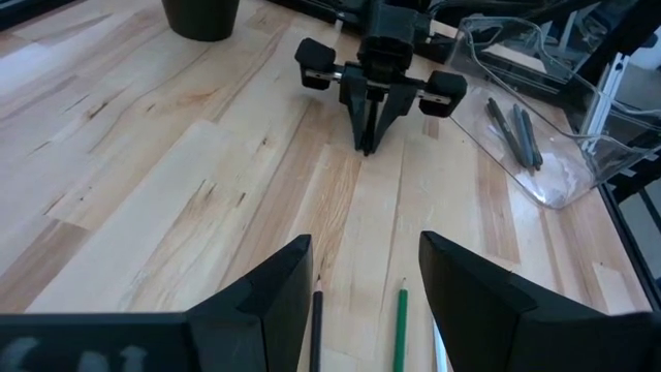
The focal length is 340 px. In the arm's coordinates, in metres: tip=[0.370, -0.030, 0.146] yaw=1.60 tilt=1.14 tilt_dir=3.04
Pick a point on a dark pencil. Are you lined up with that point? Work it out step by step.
Dark pencil: at (317, 329)
Going straight down, the gripper lands: below the image
Offset right in the image ~ 0.018 m
Offset up in the image ~ 0.029 m
Image right, in the arm's axes = (cos(yaw), sin(yaw)) = (cos(1.60), sin(1.60)) = (-0.029, 1.000)
Image up, in the arm's axes = (-sin(yaw), cos(yaw)) = (-1.000, -0.029)
Move = offset right * image right + offset up * image up = 0.018 * (-0.029, 1.000) + 0.029 * (-1.000, -0.029) = (-0.030, 0.017) m
New position = tip + move = (0.370, -0.030) + (-0.030, 0.017) = (0.340, -0.013) m
Length of the move = sqrt((-0.030)**2 + 0.017**2) = 0.034 m
Lined up (within 0.02 m)? 0.034 >= 0.02, so no
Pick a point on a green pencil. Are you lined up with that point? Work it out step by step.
Green pencil: at (400, 336)
Going straight down, the gripper lands: below the image
Offset right in the image ~ 0.080 m
Offset up in the image ~ 0.031 m
Image right, in the arm's axes = (cos(yaw), sin(yaw)) = (cos(1.60), sin(1.60)) = (-0.029, 1.000)
Image up, in the arm's axes = (-sin(yaw), cos(yaw)) = (-1.000, -0.029)
Move = offset right * image right + offset up * image up = 0.080 * (-0.029, 1.000) + 0.031 * (-1.000, -0.029) = (-0.033, 0.079) m
New position = tip + move = (0.370, -0.030) + (-0.033, 0.079) = (0.337, 0.049) m
Length of the move = sqrt((-0.033)**2 + 0.079**2) = 0.086 m
Lined up (within 0.02 m)? 0.086 >= 0.02, so no
